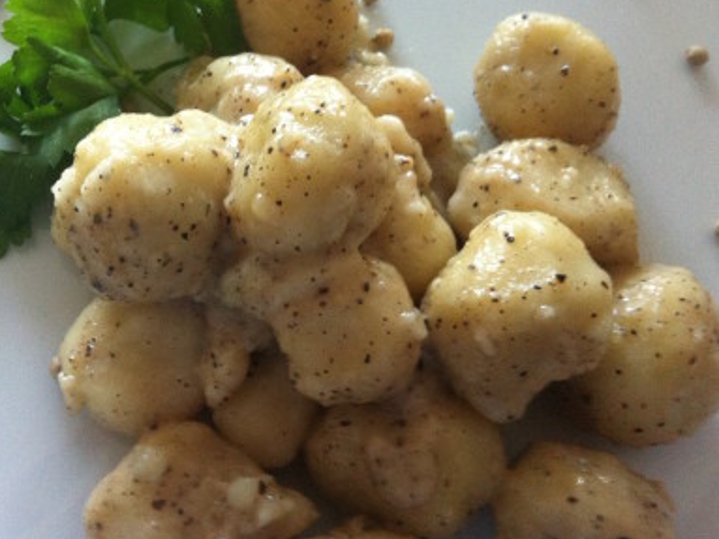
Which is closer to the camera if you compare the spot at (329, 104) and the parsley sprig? spot at (329, 104)
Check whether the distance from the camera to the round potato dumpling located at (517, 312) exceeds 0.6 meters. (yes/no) No.
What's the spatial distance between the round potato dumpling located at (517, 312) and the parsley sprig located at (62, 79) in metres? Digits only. 0.100
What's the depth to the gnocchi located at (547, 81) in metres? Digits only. 0.294
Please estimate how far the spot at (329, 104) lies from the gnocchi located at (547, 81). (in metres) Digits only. 0.058
